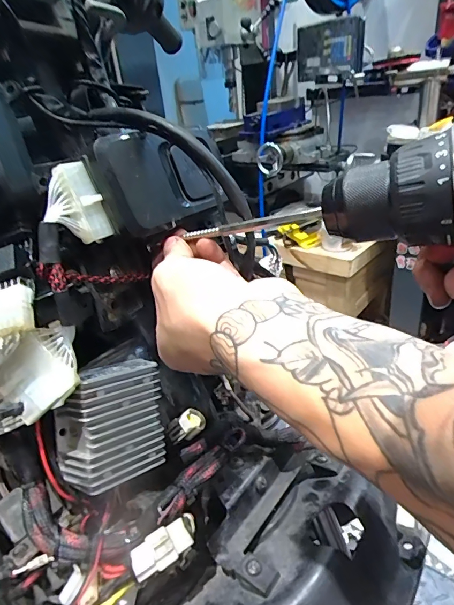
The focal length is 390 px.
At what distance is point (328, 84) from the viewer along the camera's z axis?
4.254ft

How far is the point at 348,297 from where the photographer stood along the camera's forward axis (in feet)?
4.163

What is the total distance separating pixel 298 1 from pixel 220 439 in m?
1.907

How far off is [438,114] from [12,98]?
4.559ft

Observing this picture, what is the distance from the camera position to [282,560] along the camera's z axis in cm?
29.5

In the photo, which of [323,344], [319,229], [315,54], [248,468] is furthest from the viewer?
[315,54]

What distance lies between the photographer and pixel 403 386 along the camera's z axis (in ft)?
0.417

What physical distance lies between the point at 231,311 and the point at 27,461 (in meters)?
0.201

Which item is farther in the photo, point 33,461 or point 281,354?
point 33,461

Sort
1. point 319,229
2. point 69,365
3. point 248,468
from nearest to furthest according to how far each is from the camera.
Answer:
point 69,365, point 248,468, point 319,229

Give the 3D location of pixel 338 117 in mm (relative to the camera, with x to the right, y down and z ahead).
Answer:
(444, -735, 1564)

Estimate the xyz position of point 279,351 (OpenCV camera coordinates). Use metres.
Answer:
(0.021, 0.019, 0.157)

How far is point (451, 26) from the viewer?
3.936 ft

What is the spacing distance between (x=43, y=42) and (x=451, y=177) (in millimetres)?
279

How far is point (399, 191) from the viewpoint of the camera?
7.14 inches

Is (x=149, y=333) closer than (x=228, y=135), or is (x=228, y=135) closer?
(x=149, y=333)

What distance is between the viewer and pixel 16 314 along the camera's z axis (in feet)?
0.707

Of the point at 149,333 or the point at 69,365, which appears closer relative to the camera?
the point at 69,365

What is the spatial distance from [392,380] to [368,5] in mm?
1996

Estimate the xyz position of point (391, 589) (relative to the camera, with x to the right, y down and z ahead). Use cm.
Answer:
(12.1, 21.2, 29.1)

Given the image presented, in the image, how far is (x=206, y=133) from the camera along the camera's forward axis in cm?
134.2

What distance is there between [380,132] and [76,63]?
5.185ft

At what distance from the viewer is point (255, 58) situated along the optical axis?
1.618 m
